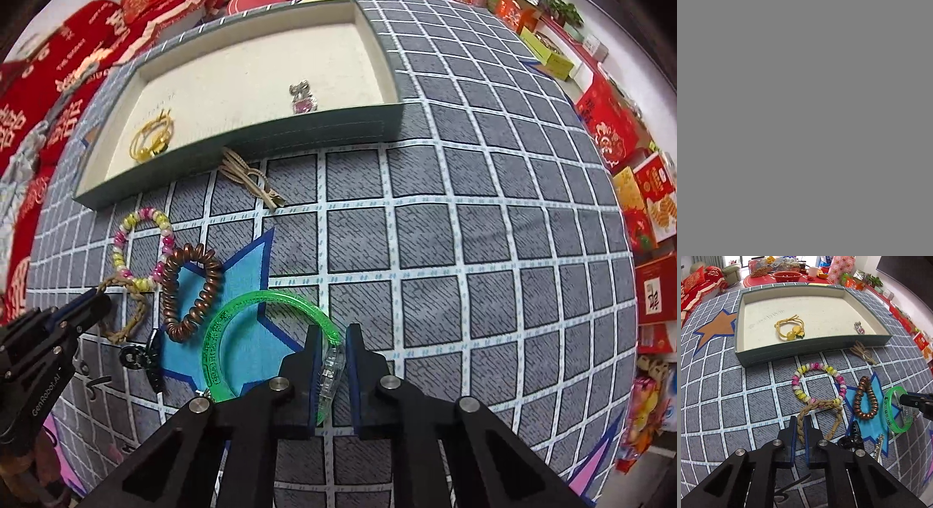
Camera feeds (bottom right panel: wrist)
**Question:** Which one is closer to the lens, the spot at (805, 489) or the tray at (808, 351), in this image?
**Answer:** the spot at (805, 489)

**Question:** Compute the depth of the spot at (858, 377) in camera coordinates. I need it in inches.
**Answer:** 6.8 in

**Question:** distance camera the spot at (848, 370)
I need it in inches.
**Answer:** 6.9 in

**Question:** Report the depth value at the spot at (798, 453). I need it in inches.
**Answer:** 4.6 in

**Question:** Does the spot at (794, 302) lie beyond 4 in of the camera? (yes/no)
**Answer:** yes

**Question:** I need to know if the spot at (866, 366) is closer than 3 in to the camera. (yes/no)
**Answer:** no

